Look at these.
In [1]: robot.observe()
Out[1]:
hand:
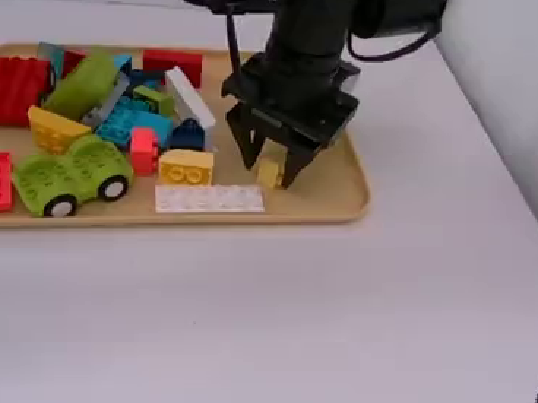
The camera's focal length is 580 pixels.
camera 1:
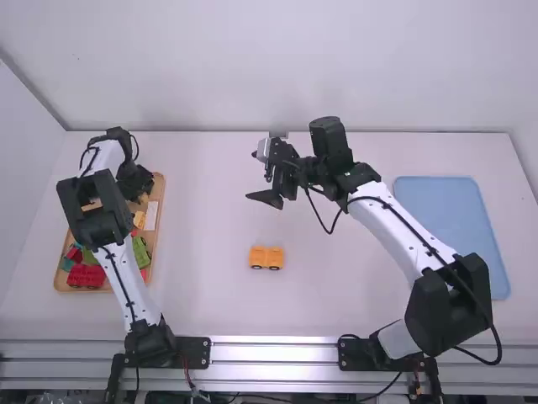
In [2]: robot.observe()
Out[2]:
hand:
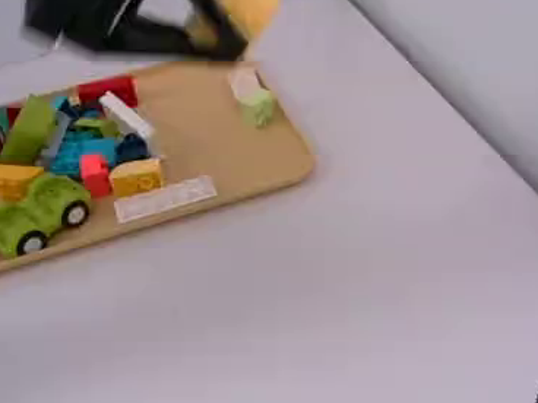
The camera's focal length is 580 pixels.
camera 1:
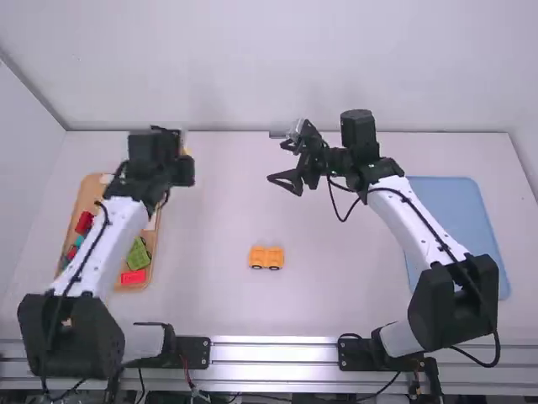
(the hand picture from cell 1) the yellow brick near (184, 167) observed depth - 0.516 m
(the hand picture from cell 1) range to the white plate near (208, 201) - 0.510 m
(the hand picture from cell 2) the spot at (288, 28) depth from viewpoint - 0.791 m
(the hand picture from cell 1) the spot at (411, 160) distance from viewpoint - 0.615 m
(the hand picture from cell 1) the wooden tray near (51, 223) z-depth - 0.470 m
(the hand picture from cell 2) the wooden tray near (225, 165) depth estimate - 0.589 m
